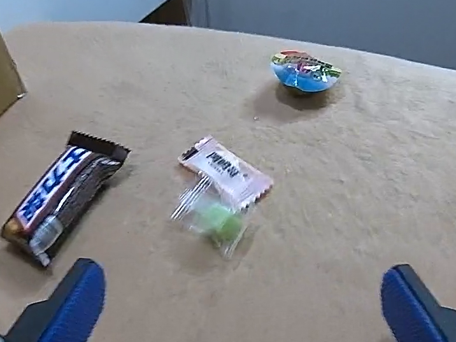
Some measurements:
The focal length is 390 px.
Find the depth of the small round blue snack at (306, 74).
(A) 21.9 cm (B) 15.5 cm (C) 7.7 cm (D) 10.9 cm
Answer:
A
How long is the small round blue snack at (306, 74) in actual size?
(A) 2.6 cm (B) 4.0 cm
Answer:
B
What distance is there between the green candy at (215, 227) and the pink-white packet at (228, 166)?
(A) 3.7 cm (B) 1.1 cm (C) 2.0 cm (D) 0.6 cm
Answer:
A
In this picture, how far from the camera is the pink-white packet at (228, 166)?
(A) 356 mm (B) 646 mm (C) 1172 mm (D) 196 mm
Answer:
D
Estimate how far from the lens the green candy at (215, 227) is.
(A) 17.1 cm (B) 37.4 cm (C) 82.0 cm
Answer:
A
